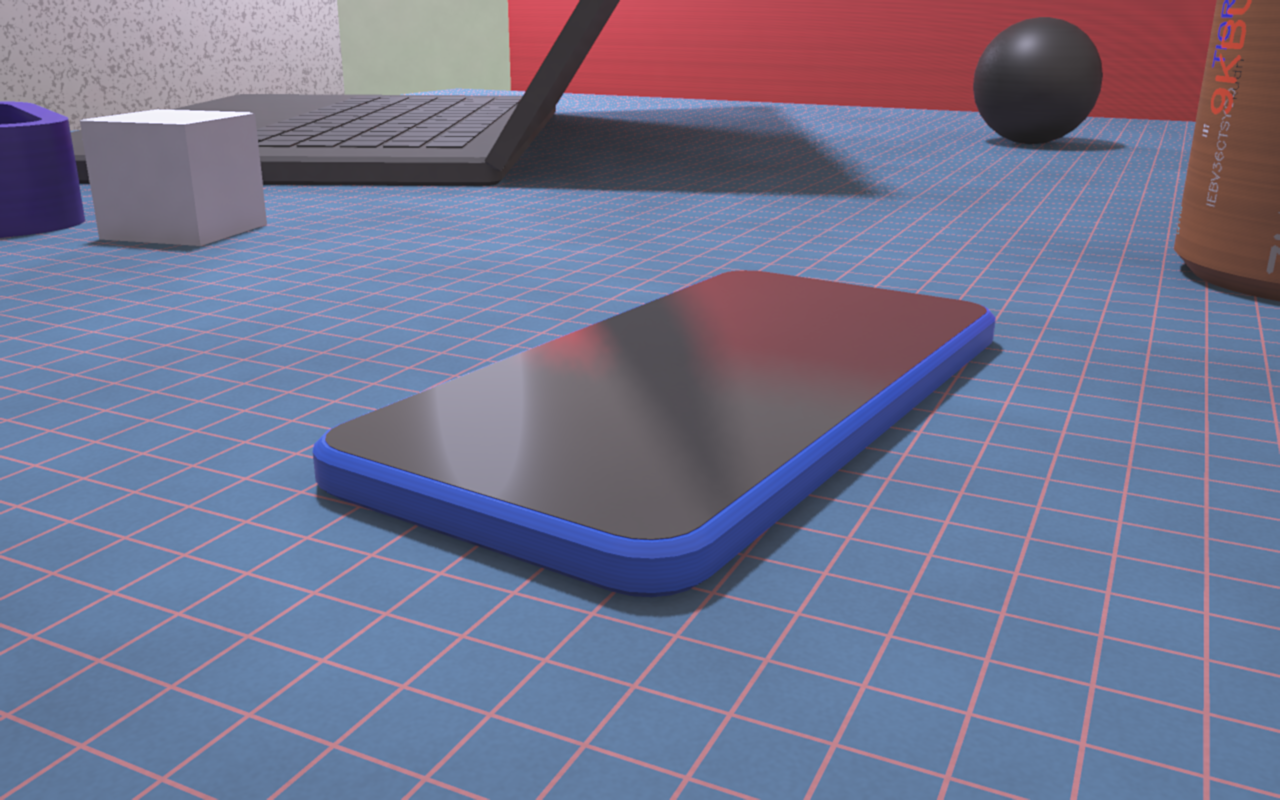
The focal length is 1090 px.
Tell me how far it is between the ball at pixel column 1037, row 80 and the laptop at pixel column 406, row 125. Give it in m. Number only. 0.327
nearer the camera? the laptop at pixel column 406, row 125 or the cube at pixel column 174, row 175 cube
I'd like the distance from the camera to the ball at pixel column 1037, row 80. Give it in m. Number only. 0.568
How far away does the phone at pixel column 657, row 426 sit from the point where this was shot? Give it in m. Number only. 0.177
